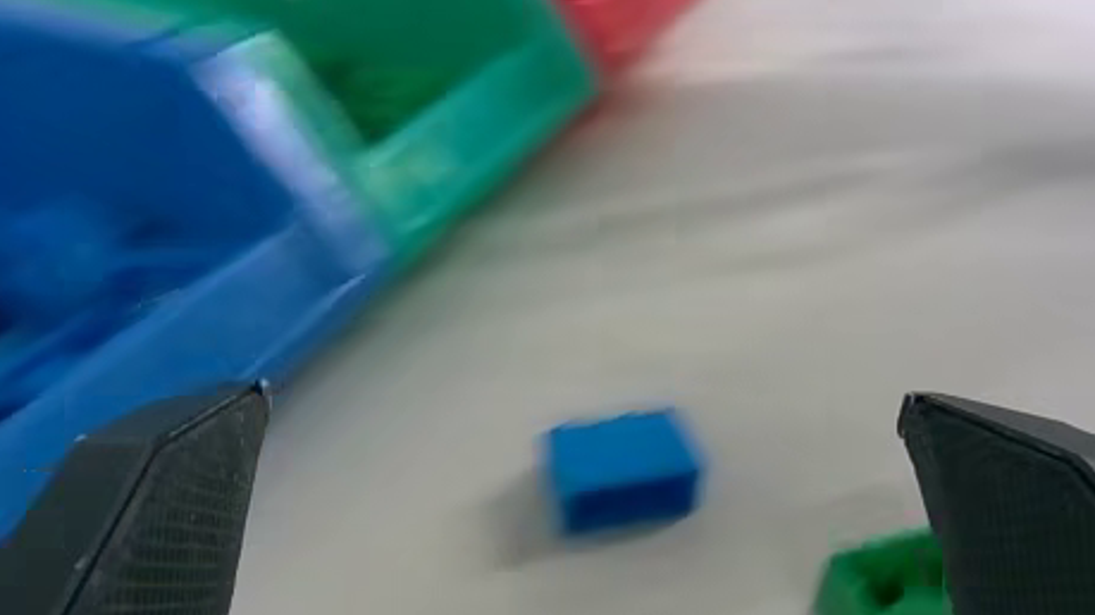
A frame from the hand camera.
Moving the blue block seen at <626, 470> toward the small square green plastic brick seen at <881, 609>: is that a move to the left or to the right in this view?
=> right
Hey, in this wrist-cam shot, is the small square green plastic brick seen at <881, 609> down or up from the blue block seen at <626, 470>?
=> down
Please say whether the blue block seen at <626, 470> is narrow enough for gripper fingers that open to 2 in.
=> yes
Would a person carrying the small square green plastic brick seen at <881, 609> over to the green block seen at <461, 89> have to move it toward the right or the left side of the photo?
=> left
Does sliding the small square green plastic brick seen at <881, 609> across to the green block seen at <461, 89> bring it closer to the camera or take it farther from the camera?
=> farther
In the image, going from the blue block seen at <626, 470> to the green block seen at <461, 89>, is the direction up or down?
=> up
